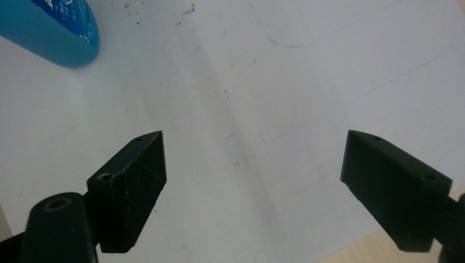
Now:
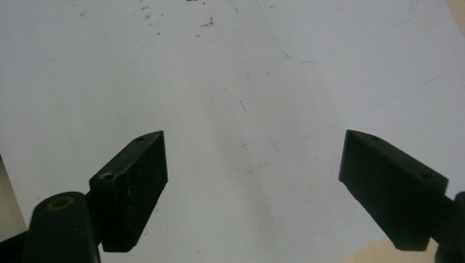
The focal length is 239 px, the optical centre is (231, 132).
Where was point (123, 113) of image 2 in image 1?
[104, 107]
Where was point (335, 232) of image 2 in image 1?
[327, 225]
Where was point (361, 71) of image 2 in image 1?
[353, 55]
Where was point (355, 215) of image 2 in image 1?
[349, 207]
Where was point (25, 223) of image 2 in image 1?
[8, 221]
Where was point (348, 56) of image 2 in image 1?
[338, 39]
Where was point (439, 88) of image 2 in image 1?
[438, 70]
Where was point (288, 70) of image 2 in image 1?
[275, 57]
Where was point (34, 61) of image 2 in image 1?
[11, 56]
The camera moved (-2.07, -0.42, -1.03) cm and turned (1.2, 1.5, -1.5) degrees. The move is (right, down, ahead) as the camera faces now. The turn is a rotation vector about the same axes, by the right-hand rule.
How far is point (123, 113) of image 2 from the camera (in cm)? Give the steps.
Match in image 1: (104, 107)
Lens distortion: small
Corrected for the turn = (104, 107) rotated by (-1.2, -1.5, 1.5) degrees = (97, 108)
Shift in x = 97 - 123 = -26 px
Pixels from centre = 97 - 231 = -134 px
Depth = (focal length * move right - pixels from centre * move ahead) / shift = (239 * (-2.07) - (-134) * (-1.03)) / (-26) = (-494.73 - 138.02) / (-26) = -632.75 / (-26) = 24.3 cm
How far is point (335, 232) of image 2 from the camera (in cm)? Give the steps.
Match in image 1: (327, 225)
Lens distortion: small
Corrected for the turn = (327, 225) rotated by (-1.2, -1.5, 1.5) degrees = (318, 232)
Shift in x = 318 - 335 = -17 px
Pixels from centre = 318 - 231 = 87 px
Depth = (focal length * move right - pixels from centre * move ahead) / shift = (239 * (-2.07) - 87 * (-1.03)) / (-17) = (-494.73 - (-89.61)) / (-17) = -405.12 / (-17) = 23.8 cm
